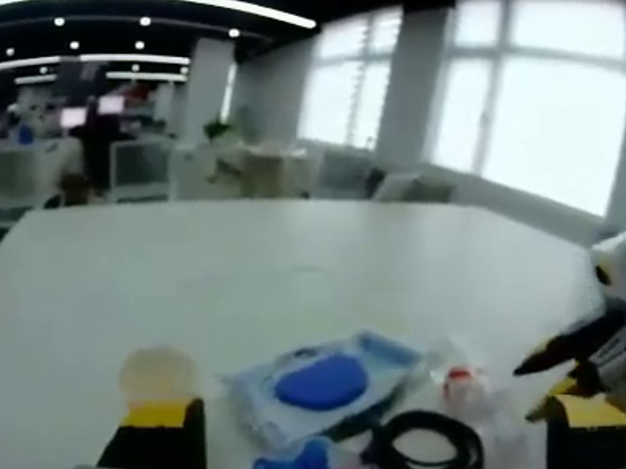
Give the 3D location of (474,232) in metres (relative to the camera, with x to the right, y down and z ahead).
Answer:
(0.645, -0.017, 1.244)

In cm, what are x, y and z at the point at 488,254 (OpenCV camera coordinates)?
(55.8, 5.8, 97.1)

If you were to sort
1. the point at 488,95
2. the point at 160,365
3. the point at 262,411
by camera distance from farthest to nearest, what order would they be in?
the point at 488,95 → the point at 262,411 → the point at 160,365

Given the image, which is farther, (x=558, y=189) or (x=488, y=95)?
(x=488, y=95)

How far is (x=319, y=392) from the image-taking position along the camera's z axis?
32.1 centimetres

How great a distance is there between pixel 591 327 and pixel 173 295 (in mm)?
561

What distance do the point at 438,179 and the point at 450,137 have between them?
40.8 centimetres

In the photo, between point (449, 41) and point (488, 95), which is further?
point (449, 41)

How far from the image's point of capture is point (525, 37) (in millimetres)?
1979

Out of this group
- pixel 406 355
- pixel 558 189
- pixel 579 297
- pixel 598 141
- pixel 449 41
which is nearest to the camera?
pixel 406 355

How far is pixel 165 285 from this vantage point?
525mm

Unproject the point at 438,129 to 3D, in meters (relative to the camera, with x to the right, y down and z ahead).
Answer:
(1.105, -0.983, 2.819)

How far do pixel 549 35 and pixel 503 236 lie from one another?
6.416ft

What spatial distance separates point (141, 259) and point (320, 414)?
1.605 ft

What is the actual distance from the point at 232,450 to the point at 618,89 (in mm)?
2695

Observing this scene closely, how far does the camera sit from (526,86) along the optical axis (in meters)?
2.052

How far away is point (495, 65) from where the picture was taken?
2262 mm

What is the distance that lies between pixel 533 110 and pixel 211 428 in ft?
8.937

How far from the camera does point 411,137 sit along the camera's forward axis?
10.063 ft

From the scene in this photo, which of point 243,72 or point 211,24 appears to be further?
point 243,72

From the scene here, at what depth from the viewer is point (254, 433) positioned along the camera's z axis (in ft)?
0.879

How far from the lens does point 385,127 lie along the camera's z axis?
3.330 m

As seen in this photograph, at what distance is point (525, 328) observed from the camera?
0.511 metres
